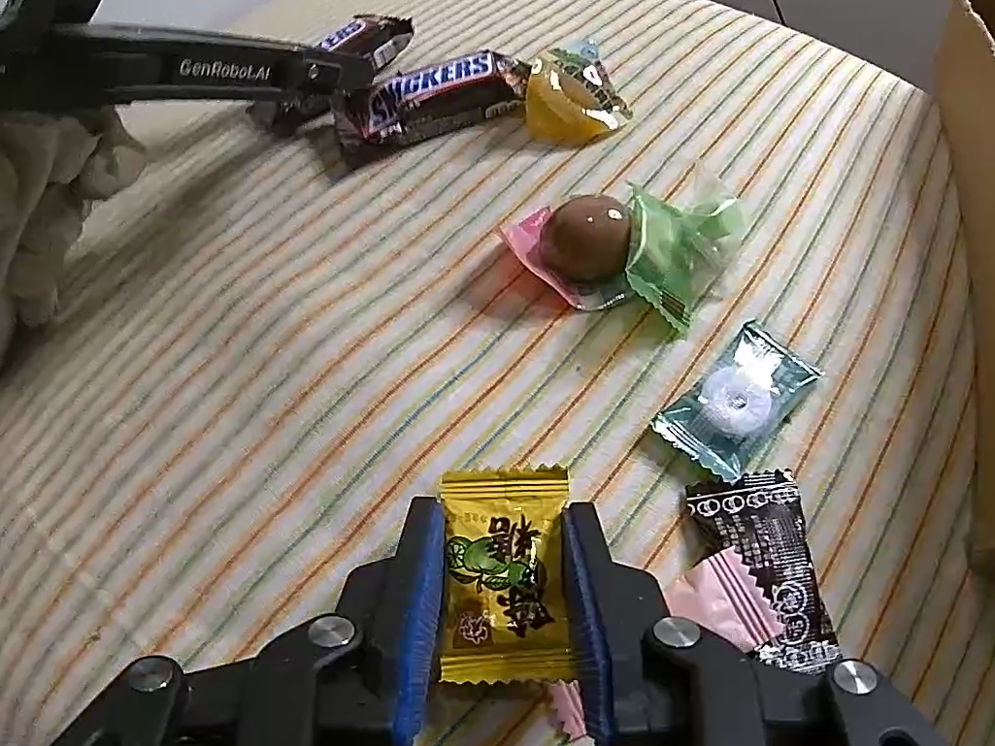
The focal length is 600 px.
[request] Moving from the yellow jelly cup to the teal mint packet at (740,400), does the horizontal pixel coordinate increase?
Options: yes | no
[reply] yes
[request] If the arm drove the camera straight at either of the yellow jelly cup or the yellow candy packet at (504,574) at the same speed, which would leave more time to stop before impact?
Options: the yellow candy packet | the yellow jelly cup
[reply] the yellow jelly cup
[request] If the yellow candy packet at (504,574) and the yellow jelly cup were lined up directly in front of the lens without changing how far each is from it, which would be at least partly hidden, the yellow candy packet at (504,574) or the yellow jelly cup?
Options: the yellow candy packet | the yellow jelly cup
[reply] the yellow jelly cup
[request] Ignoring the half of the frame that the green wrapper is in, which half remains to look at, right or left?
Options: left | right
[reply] left
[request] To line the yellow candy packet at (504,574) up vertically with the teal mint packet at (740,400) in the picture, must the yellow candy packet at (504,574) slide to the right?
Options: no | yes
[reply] yes
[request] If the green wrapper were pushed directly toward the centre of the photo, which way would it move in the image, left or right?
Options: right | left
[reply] left
